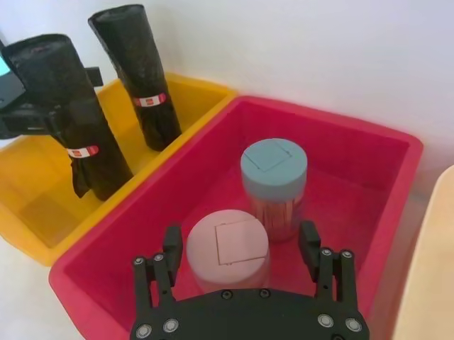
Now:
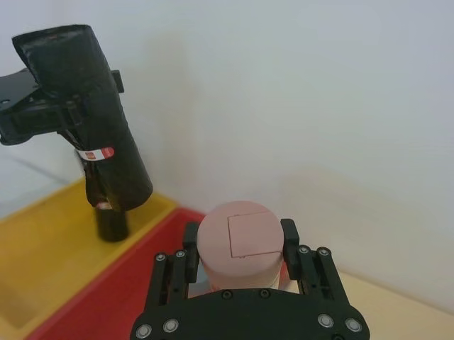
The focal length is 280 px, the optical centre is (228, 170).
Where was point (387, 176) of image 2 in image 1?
out of view
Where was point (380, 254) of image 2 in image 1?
out of view
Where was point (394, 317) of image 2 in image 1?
out of view
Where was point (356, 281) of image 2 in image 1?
out of view
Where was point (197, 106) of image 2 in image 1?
out of view
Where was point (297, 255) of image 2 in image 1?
on the gripper
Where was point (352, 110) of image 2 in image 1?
out of view
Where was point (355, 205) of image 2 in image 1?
out of view
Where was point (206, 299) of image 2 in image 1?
on the gripper
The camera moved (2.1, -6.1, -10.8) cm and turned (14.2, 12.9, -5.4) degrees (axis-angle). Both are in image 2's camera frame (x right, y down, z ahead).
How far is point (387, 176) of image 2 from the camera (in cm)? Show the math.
Match in image 1: out of view, so can't triangulate
Depth by eye: about 26.7 cm
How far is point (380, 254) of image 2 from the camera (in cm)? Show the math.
Match in image 1: out of view, so can't triangulate
Depth by eye: about 30.4 cm
